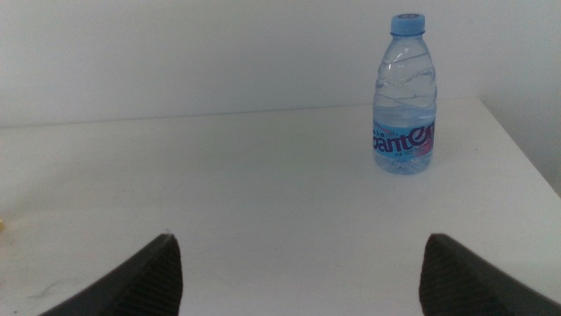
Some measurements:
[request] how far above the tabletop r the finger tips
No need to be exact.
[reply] 17 centimetres
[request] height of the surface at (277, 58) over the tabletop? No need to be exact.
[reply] 8 centimetres
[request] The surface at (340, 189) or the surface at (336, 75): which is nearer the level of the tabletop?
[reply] The surface at (340, 189)
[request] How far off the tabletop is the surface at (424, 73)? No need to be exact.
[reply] 12 centimetres
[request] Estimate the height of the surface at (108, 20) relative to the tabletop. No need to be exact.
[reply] 15 centimetres
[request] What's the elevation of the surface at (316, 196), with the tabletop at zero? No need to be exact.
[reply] 0 centimetres
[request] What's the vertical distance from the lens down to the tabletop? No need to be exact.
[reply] 26 centimetres
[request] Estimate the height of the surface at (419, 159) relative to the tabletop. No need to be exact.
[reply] 2 centimetres
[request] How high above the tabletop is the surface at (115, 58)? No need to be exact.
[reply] 10 centimetres
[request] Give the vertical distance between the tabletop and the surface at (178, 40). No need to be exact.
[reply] 12 centimetres
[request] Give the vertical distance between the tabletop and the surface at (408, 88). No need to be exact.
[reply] 10 centimetres
